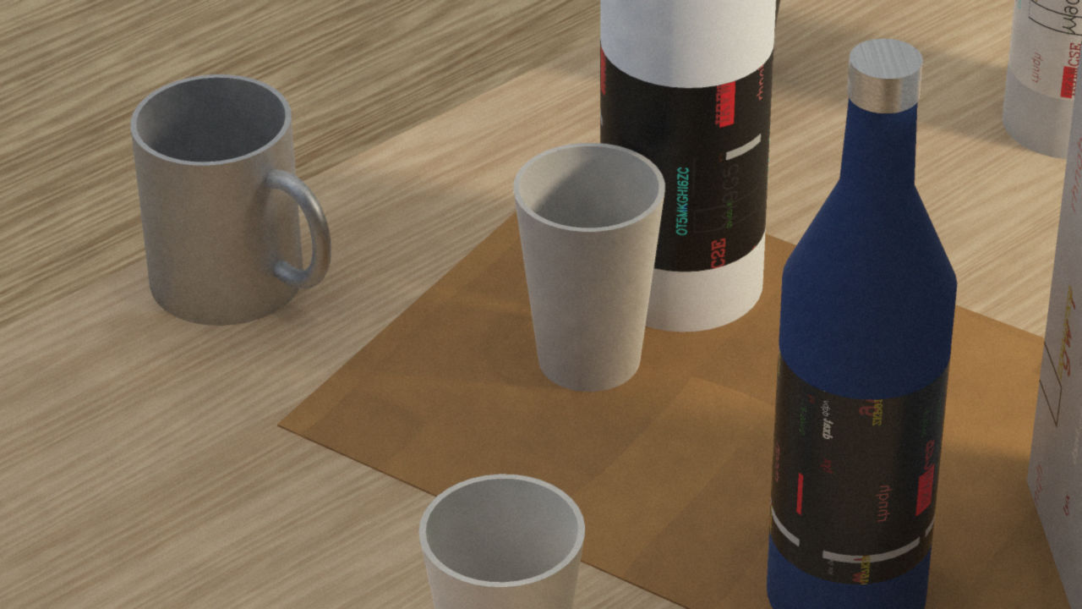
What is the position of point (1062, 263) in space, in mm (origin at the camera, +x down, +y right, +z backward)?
(-19, 240, -1331)

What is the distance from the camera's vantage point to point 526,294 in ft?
5.10

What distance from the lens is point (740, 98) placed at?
56.94 inches

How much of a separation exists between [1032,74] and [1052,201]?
0.07 metres

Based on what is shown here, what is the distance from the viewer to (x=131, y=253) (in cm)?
263.2

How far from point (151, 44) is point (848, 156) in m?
1.79

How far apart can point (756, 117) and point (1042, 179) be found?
245 millimetres

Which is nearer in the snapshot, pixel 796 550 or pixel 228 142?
pixel 796 550

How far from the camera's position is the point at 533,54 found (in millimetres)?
2884

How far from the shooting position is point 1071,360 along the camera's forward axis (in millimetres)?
1328

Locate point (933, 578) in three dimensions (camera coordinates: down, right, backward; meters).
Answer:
(0.131, 0.187, -1.379)

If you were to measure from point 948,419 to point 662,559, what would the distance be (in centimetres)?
18.0

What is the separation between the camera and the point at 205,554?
1400 millimetres

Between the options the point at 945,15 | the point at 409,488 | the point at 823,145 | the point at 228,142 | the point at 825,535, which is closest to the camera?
the point at 825,535

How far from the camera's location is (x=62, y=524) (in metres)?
1.42

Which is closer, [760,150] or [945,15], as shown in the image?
[760,150]

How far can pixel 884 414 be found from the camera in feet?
4.12

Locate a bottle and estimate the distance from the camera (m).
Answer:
(863, 365), 1.239 m
